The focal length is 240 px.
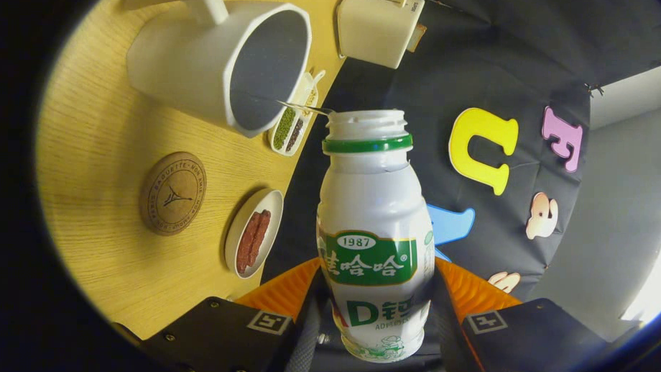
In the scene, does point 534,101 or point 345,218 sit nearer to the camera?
point 345,218

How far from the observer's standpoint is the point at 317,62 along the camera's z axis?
52.8cm

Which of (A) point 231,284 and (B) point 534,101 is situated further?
(B) point 534,101

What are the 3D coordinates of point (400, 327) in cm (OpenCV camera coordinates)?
(3.2, 8.9, 10.2)

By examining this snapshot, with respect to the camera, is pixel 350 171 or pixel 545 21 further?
pixel 545 21

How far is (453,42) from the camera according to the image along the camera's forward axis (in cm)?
74.9

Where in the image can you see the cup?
[224,67]

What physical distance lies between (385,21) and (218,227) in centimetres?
55.2

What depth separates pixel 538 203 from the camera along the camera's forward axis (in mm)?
756

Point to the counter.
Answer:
(103, 114)

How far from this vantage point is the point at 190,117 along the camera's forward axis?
202mm

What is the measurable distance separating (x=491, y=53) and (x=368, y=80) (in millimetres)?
647

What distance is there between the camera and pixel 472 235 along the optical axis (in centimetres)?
76.8

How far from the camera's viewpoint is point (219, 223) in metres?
0.358

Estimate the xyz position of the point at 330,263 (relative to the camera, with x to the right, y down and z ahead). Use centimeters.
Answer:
(-0.2, 4.0, 10.1)

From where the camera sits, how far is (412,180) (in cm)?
9.7

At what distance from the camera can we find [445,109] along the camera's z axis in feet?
2.529

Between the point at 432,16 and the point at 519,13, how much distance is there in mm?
457

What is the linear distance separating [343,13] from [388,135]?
496mm

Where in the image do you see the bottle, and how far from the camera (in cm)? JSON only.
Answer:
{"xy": [374, 237], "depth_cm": 8.8}
